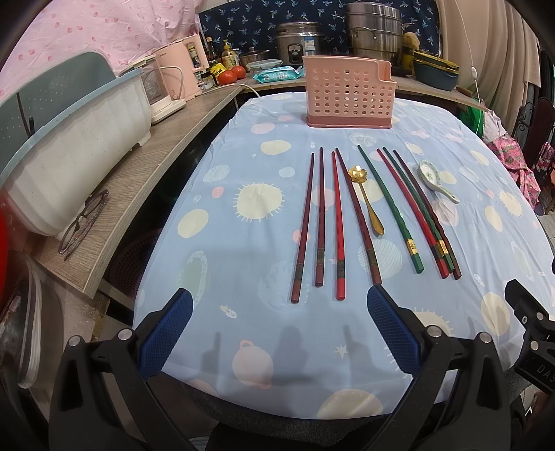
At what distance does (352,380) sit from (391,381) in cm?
3.4

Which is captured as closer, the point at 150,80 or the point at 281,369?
the point at 281,369

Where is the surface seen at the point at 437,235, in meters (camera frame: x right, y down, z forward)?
(0.186, 0.012, 0.198)

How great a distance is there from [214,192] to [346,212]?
0.18 m

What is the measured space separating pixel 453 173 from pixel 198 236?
1.345 feet

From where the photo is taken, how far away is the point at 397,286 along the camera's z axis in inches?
6.95

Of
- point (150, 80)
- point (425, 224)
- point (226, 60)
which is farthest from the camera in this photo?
point (226, 60)

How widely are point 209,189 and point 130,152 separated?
0.28 m

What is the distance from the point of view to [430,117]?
0.42 meters

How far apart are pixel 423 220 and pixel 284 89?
0.68 metres

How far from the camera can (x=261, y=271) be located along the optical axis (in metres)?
0.21

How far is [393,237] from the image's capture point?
0.21 meters

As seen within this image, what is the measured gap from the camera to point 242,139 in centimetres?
39.1

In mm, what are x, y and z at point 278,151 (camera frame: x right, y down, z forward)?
(-1, -125, 346)

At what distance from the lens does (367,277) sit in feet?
0.62

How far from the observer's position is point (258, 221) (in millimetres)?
251

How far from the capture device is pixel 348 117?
1.209 feet

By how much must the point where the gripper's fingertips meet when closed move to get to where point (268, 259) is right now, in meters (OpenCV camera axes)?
(-0.010, 0.001, 0.087)

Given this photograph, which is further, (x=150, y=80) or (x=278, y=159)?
(x=150, y=80)

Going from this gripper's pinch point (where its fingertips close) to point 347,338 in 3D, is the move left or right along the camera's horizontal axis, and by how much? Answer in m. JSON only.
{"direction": "right", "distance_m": 0.058}

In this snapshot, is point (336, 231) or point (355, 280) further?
point (336, 231)

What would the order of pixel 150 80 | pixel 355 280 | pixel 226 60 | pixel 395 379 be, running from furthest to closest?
pixel 226 60
pixel 150 80
pixel 355 280
pixel 395 379

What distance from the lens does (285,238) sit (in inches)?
9.12

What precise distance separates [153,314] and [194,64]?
0.84 m

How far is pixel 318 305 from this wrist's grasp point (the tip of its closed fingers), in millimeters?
71

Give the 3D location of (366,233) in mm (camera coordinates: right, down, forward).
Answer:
(95, 9, 217)

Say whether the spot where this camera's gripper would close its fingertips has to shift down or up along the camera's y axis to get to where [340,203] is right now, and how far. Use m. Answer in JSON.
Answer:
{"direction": "up", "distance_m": 0.061}
